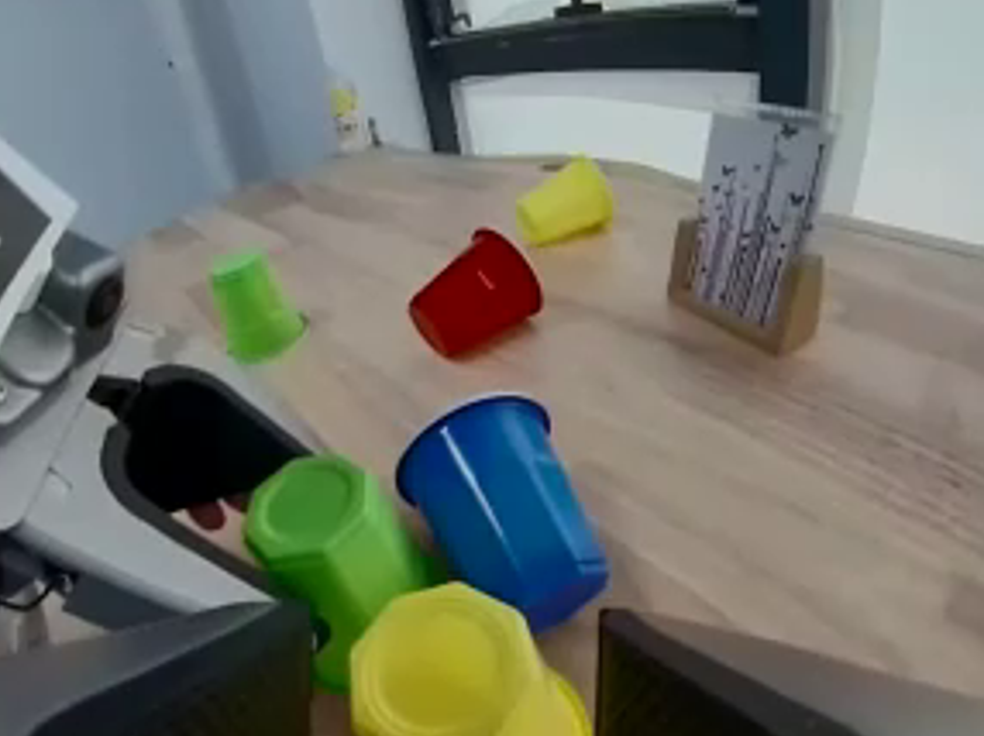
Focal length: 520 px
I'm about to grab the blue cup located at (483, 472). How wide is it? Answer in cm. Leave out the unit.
5
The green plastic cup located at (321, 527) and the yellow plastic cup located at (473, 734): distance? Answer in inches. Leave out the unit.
3
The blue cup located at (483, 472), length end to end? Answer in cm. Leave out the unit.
9
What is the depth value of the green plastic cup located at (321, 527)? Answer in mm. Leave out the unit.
159
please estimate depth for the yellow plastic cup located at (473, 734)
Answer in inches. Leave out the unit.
4
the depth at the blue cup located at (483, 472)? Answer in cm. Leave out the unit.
19
